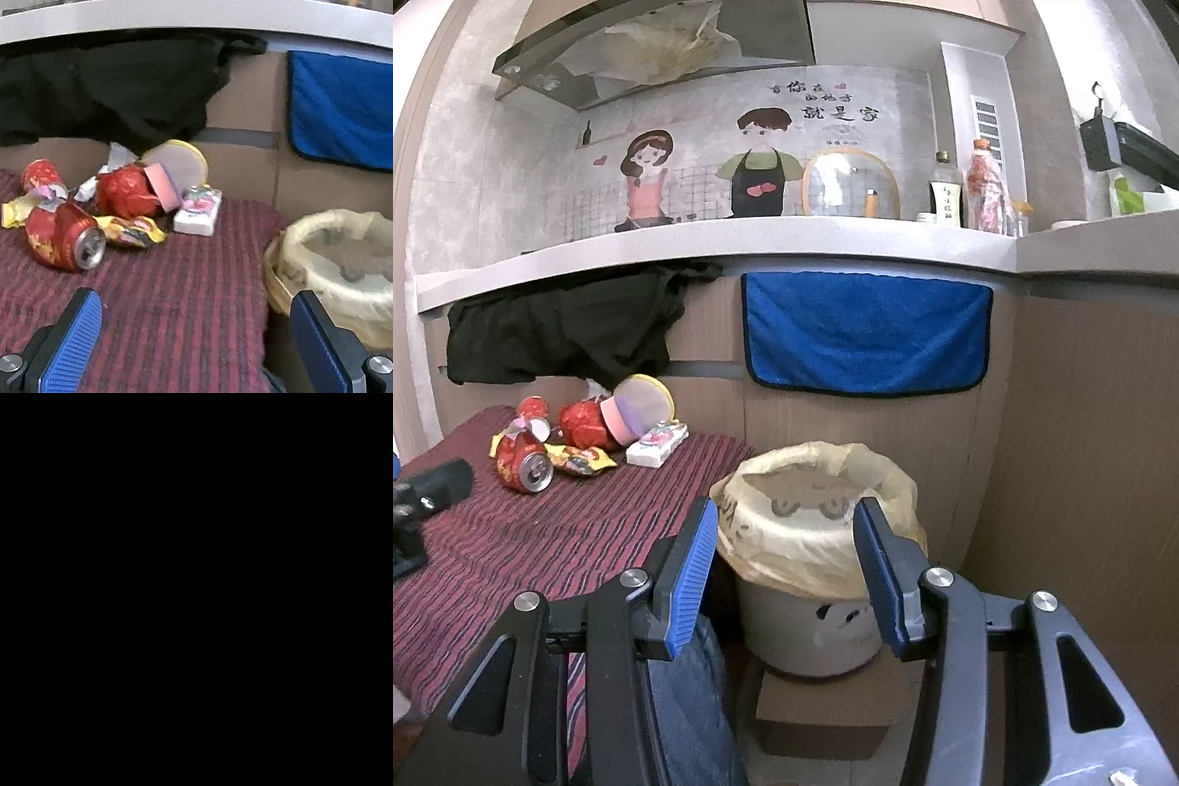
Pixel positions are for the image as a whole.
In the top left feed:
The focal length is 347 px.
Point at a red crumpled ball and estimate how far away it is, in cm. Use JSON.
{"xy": [123, 193], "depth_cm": 45.5}
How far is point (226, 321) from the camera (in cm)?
33.9
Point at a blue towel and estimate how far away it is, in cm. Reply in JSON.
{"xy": [386, 114], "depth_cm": 47.7}
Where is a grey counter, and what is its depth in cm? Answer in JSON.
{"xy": [137, 13], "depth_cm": 46.9}
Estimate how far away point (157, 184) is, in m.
0.476
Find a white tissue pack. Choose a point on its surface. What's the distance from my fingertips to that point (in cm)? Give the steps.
Where the fingertips would meet: at (194, 291), depth ≈ 13.1 cm
White tissue pack: at (198, 210), depth ≈ 50.6 cm
Forward = object depth - fingertip depth = 50.6 - 13.1 = 37.5 cm
Right of the fingertips ≈ 0.5 cm
Down from the fingertips ≈ -2.1 cm
Total distance = sqrt(forward^2 + right^2 + down^2) = sqrt(37.5^2 + 0.5^2 + (-2.1)^2) = 37.6 cm
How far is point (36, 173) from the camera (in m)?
0.551
